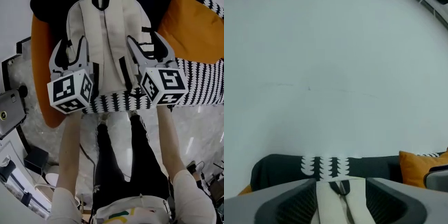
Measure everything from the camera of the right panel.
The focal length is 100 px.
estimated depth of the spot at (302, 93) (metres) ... 0.417
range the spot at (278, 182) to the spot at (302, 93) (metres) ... 0.342
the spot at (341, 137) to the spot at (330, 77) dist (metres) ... 0.261
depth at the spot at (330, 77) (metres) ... 0.451
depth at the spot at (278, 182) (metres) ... 0.278
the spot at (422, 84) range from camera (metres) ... 0.591
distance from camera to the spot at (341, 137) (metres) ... 0.431
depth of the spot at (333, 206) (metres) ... 0.198
